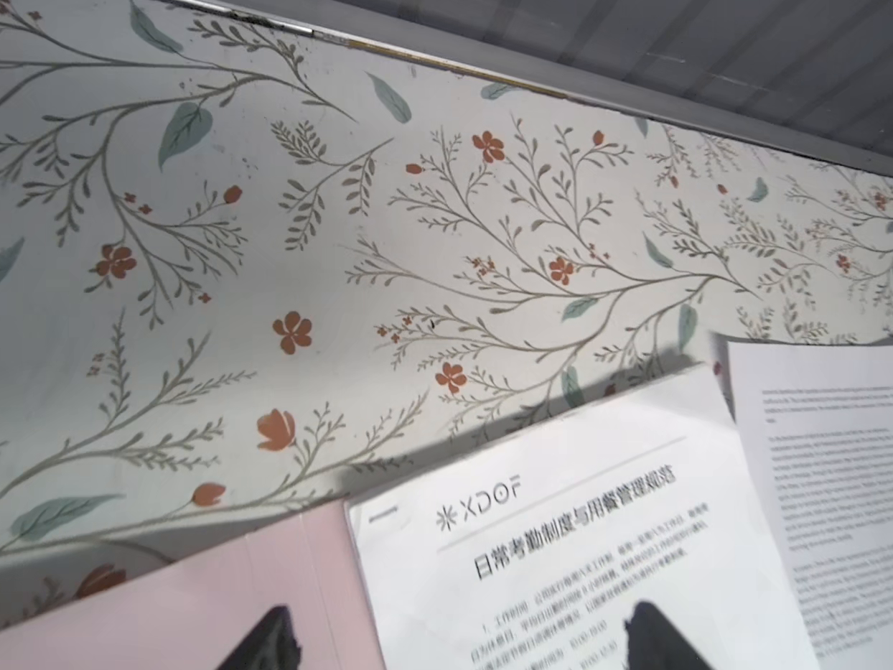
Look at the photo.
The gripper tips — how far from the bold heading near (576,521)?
Estimated at 15.2 centimeters.
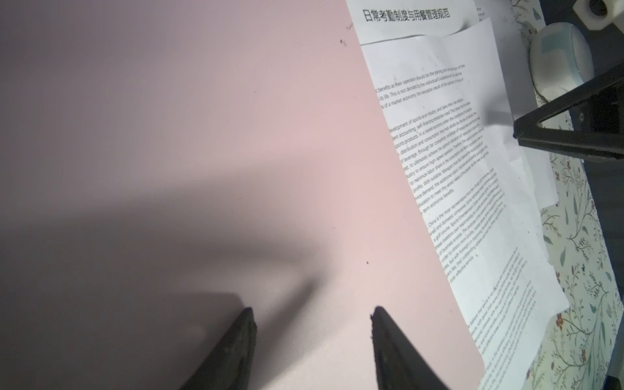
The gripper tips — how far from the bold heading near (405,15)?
Estimated at 21.9 centimeters.
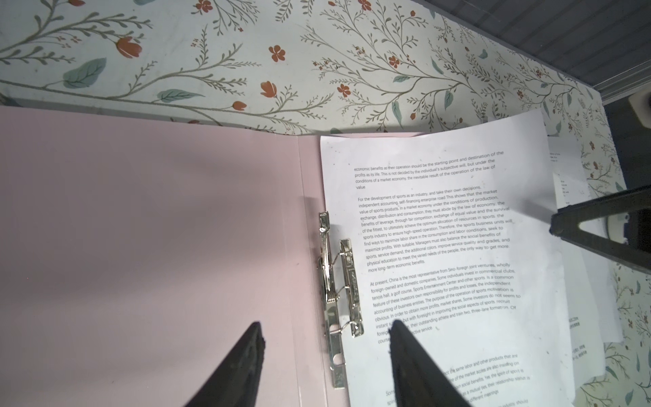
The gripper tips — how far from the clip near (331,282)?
Estimated at 9.9 centimeters.
